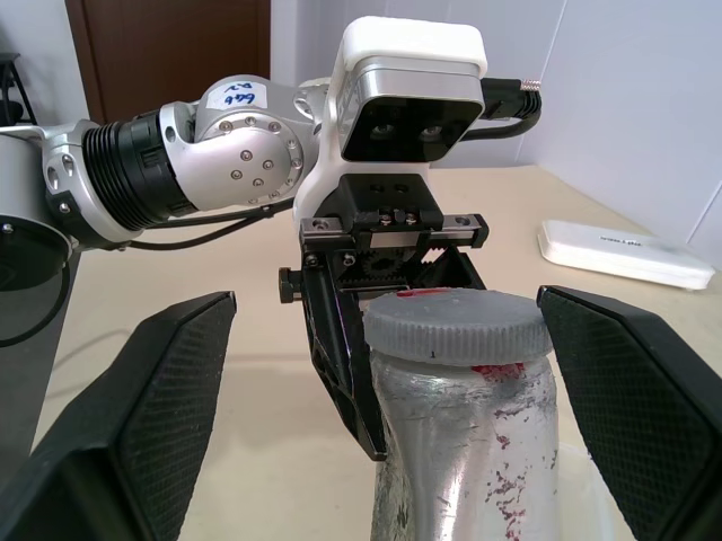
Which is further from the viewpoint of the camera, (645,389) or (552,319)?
(552,319)

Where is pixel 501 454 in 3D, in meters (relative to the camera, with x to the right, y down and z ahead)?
(0.033, 0.043, 0.102)

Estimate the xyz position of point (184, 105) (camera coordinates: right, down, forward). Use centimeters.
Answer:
(-8.9, -8.4, 22.6)

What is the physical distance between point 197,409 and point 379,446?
0.06 m

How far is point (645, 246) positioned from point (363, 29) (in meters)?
0.61

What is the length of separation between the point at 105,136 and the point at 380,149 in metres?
0.15

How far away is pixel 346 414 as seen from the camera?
0.448 ft

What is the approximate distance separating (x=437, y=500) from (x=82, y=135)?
9.08 inches

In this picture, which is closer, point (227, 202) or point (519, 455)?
point (519, 455)

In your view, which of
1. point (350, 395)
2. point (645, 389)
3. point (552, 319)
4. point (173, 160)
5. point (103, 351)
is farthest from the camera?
point (103, 351)

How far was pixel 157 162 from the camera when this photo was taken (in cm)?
21.9

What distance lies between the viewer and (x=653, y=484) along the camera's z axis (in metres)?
0.06

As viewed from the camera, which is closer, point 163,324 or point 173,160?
point 163,324

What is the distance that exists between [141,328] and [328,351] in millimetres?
78

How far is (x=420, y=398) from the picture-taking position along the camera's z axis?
10.1 centimetres

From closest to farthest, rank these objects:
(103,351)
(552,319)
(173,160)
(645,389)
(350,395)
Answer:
(645,389), (552,319), (350,395), (173,160), (103,351)

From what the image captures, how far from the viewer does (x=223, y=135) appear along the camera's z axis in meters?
0.22

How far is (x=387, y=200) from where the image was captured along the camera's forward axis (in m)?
0.17

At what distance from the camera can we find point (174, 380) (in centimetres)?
6.9

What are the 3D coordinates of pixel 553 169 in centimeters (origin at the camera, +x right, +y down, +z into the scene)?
(38.2, -19.2, 86.6)

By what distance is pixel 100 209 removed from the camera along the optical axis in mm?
222

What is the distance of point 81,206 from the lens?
21.8 cm
